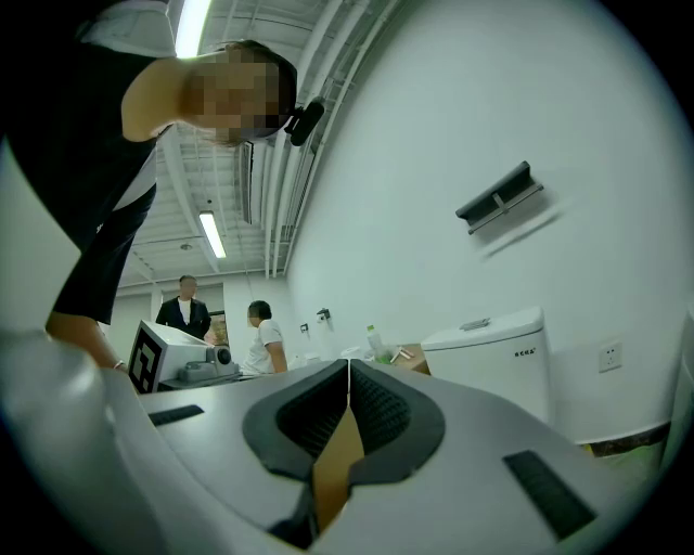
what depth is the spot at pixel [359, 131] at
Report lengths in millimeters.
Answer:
~972 millimeters.
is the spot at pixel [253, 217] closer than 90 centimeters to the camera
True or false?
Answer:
False.
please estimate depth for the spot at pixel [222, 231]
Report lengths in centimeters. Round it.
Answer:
~229 centimeters.
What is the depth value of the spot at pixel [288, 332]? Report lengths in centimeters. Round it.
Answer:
~349 centimeters.
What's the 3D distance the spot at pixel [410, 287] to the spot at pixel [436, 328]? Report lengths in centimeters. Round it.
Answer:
~24 centimeters.
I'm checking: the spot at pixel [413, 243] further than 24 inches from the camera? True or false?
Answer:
True.
